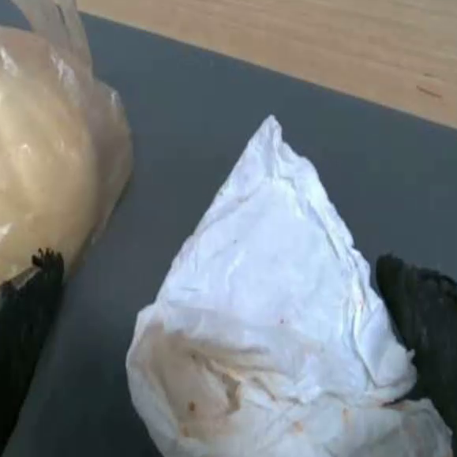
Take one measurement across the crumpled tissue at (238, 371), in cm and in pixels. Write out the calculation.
Physical size ≈ 6.8 cm
Endpoints: (141, 418), (383, 302)
Apparent size = √((383 - 141)² + (418 - 302)²) = 268 px
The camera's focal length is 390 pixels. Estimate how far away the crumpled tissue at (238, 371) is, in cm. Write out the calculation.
Depth = focal length × physical size / apparent size = 390 × 6.8 / 268 = 9.9 cm
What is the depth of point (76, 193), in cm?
12.1
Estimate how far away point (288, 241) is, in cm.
11.0
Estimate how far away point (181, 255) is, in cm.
11.4
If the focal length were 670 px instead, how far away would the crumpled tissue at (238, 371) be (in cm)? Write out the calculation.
Depth = focal length × physical size / apparent size = 670 × 6.8 / 268 = 17.0 cm
